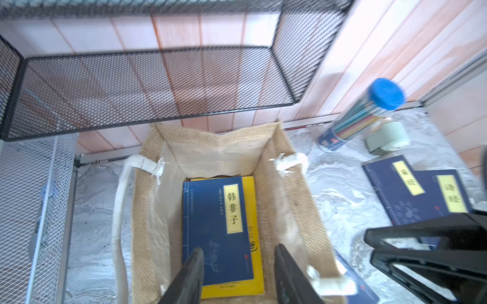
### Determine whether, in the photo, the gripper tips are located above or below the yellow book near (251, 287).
above

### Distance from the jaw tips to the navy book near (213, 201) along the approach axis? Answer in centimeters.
22.0 centimeters

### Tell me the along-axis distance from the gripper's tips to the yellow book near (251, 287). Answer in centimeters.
11.2 centimeters

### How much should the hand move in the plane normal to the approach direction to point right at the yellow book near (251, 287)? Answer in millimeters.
right 22 millimeters, down 251 millimeters

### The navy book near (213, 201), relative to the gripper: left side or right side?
left

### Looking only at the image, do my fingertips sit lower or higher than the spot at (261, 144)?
lower

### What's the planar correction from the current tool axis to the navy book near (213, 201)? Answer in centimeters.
left 5.4 centimeters, down 15.7 centimeters

